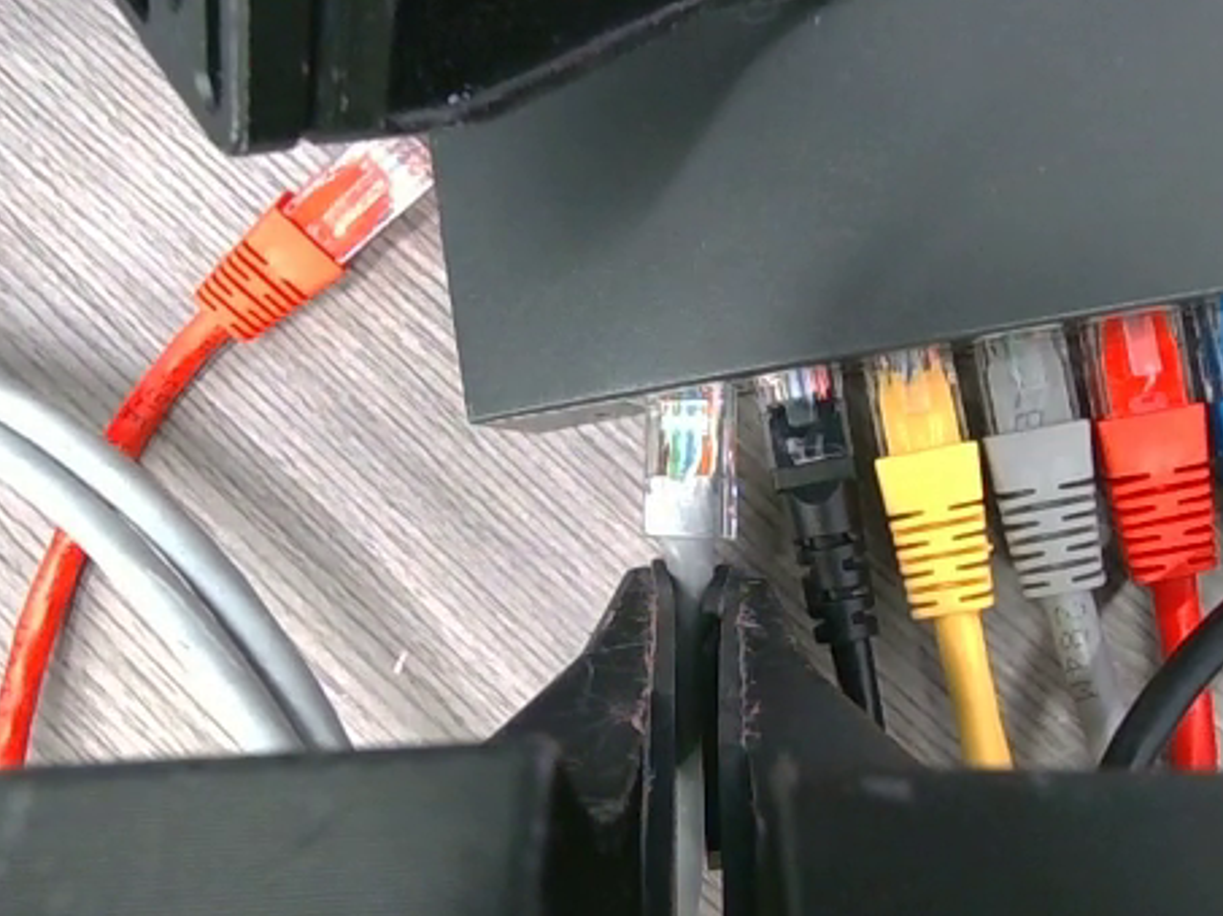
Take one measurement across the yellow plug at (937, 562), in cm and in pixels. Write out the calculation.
Real span ≈ 1.1 cm
Opposite edges: (900, 568), (988, 554)
Apparent span = √((988 − 900)² + (568 − 554)²) = 89 px
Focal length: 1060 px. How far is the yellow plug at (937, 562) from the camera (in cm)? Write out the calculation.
Depth = focal length × real span / apparent span = 1060 × 1.1 / 89 = 13.1 cm
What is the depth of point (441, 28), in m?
0.088
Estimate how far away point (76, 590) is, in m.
0.175
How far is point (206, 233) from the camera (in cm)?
17.2
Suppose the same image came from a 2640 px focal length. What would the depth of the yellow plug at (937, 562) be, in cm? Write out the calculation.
Depth = focal length × real span / apparent span = 2640 × 1.1 / 89 = 32.6 cm
